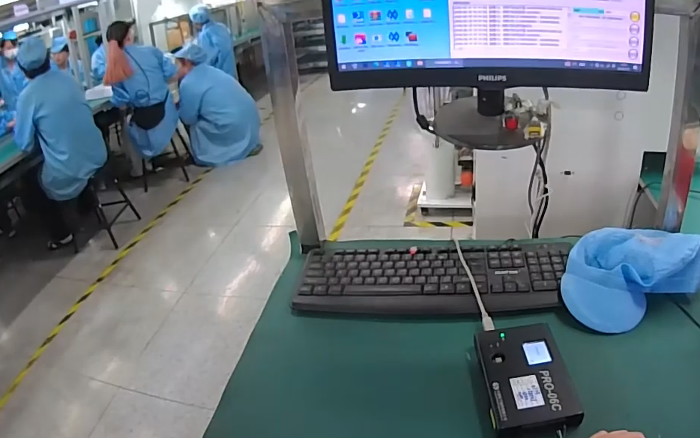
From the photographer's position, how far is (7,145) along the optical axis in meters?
1.94

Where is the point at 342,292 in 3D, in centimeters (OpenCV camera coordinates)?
(-1.3, 10.9, 68.7)

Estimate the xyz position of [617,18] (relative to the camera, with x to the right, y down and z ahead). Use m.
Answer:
(0.328, -0.255, 0.472)

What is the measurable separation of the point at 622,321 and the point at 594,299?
0.05m

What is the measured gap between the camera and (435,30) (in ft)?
1.79

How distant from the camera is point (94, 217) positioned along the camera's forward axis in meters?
2.68

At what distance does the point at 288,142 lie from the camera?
0.74 metres

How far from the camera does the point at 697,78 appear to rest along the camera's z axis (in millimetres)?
524

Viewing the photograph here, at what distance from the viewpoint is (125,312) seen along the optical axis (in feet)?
6.11

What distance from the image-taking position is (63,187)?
7.109 feet

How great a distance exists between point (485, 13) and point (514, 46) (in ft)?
0.19

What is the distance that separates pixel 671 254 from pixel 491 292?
27.0cm

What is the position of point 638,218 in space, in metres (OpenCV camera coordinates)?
(0.691, 0.003, 0.962)

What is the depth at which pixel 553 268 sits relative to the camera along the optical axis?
644 millimetres

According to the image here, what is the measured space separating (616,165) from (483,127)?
1.824 ft

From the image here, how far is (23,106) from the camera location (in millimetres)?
1852
